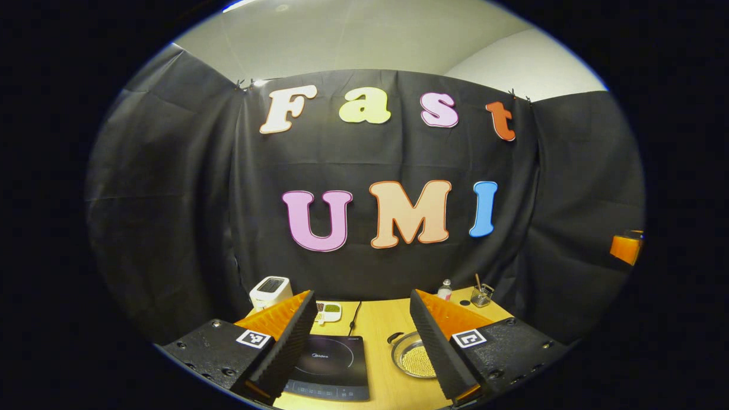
Q: For this image, determine the depth of the point at 327,89.
A: approx. 78.8 centimeters
Q: how far away is the small dish at 328,311 from the camera in this shot
A: approx. 67.3 centimeters
Q: Say how far the dark loop handle at 393,337 is from the white toaster at 270,290.
A: approx. 49.2 centimeters
Q: Find the distance between the dark loop handle at 393,337 and the camera.
A: approx. 45.4 centimeters
Q: Guess how far the white toaster at 270,290 is from the lens.
A: approx. 60.1 centimeters
